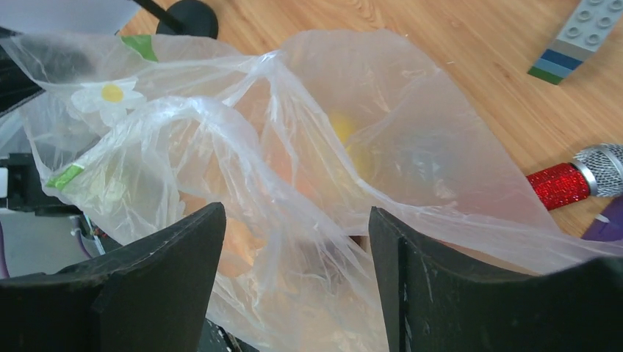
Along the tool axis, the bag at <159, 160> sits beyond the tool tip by 38 millimetres.
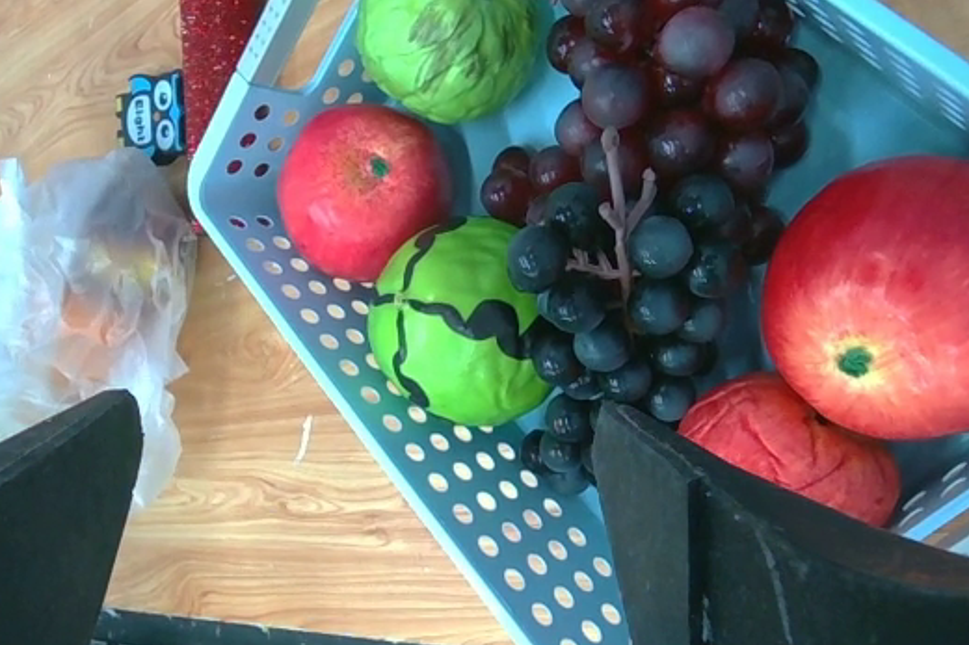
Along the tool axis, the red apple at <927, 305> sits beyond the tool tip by 45 millimetres.
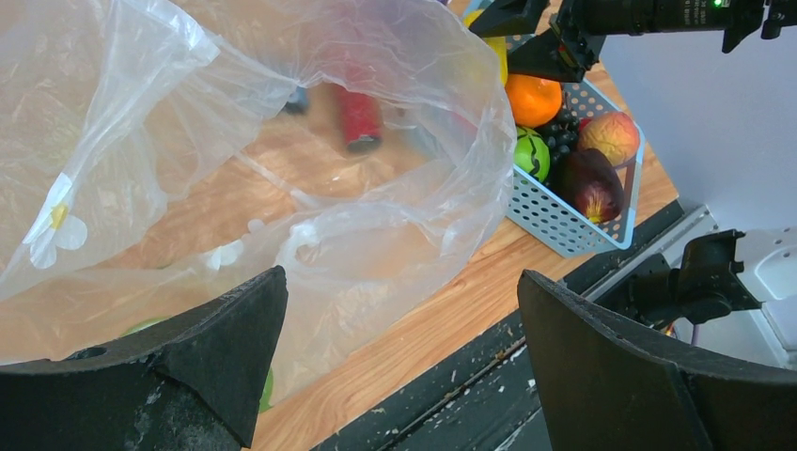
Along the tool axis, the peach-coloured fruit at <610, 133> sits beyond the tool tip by 295 millimetres.
